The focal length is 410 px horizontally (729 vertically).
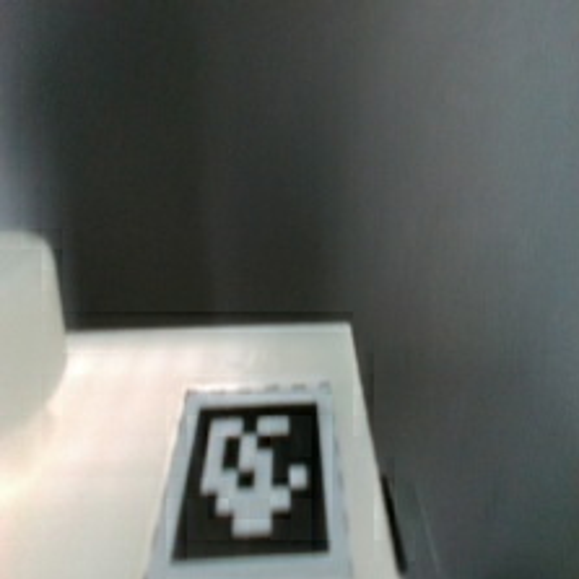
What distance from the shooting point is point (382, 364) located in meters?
0.13

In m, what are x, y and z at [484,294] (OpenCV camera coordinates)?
(0.063, 0.001, 0.132)

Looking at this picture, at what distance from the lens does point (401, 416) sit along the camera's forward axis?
139mm

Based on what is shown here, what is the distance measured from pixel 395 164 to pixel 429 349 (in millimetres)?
38

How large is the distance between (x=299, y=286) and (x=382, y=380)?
0.03 meters

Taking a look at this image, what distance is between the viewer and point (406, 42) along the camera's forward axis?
0.11 meters

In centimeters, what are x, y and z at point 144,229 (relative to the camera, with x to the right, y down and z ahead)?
(-4.1, -0.9, 11.6)

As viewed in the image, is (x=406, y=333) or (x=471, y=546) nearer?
(x=406, y=333)

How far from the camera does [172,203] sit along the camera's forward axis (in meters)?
0.12

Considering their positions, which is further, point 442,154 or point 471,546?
point 471,546

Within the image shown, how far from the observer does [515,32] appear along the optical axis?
116 mm

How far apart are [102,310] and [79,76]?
37mm

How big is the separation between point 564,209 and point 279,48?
0.10 m

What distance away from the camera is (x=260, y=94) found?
4.40 inches

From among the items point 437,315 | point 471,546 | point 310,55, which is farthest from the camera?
point 471,546

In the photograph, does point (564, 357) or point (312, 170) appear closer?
point (312, 170)

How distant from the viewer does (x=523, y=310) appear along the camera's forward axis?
135mm

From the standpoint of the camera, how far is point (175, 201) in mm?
115

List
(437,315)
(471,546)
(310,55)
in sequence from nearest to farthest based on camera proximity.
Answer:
(310,55), (437,315), (471,546)

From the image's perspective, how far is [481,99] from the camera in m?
0.12

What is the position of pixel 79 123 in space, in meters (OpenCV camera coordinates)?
(-0.055, -0.025, 0.109)

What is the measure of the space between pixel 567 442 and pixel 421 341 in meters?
0.06
